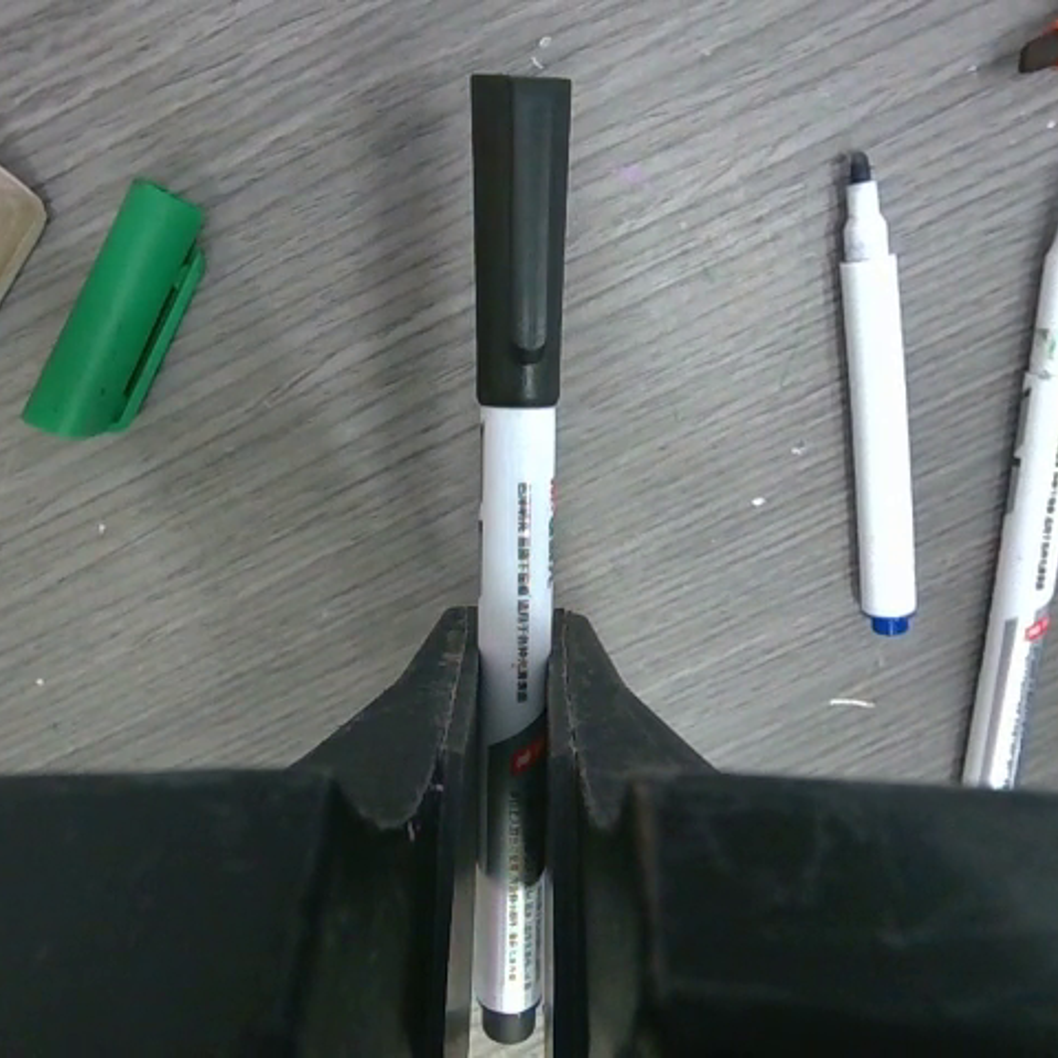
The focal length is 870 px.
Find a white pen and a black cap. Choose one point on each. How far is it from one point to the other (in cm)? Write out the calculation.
White pen: pixel (1054, 386), depth ≈ 15.4 cm
Black cap: pixel (521, 111), depth ≈ 10.1 cm
Difference across the image ≈ 9.9 cm
Depth difference = 15.4 - 10.1 = 5.3 cm
Distance = √(difference across the image² + depth difference²) = √(9.9² + 5.3²) = 11.2 cm
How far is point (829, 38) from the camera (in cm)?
13.9
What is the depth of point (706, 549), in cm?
16.5
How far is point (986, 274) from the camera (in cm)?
15.4
